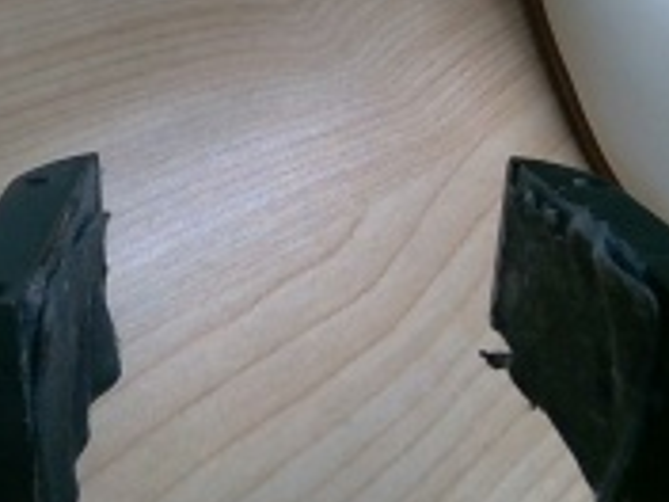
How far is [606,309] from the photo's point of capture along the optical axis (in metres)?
0.09

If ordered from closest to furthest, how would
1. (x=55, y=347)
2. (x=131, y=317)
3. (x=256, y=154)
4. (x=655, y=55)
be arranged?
1. (x=55, y=347)
2. (x=131, y=317)
3. (x=256, y=154)
4. (x=655, y=55)

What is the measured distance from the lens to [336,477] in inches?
5.84

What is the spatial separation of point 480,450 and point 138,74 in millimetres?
98

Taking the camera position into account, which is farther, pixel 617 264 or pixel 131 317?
pixel 131 317

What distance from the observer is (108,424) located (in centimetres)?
13.2

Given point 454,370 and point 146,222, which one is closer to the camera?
point 146,222

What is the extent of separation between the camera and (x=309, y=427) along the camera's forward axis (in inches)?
5.87

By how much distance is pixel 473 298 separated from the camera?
177 mm

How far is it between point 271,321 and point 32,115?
2.26 inches

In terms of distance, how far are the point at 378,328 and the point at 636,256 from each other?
8.6cm

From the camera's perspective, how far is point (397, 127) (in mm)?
184

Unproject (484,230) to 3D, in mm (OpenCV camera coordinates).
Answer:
(32, -5, 185)

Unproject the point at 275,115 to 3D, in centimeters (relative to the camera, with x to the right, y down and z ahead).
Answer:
(-1.2, -2.8, 16.9)

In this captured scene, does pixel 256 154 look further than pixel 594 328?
Yes

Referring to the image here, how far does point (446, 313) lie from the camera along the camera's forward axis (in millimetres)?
173

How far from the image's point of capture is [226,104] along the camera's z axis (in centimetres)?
16.4

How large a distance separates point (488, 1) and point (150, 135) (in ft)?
0.34

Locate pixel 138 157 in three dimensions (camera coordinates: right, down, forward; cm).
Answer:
(-3.7, -1.7, 15.0)

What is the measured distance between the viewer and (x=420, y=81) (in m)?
0.19

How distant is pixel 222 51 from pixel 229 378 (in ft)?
0.22

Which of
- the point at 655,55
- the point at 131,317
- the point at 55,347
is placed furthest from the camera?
the point at 655,55

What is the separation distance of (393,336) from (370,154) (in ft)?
0.13
